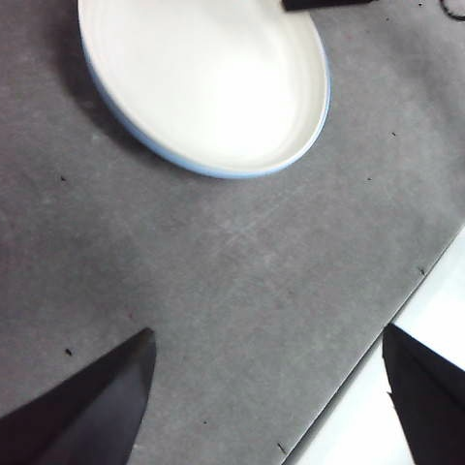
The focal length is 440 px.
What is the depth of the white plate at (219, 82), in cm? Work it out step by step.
Physical size: about 20.4 cm
Edges: (99, 88), (328, 88)
Size in pixels = 328 - 99 = 229 px
Distance = focal length * physical size / size in pixels = 440 * 20.4 / 229 = 39.2 cm
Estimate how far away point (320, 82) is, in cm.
41.9
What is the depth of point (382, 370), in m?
0.372
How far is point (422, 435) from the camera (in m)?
0.097
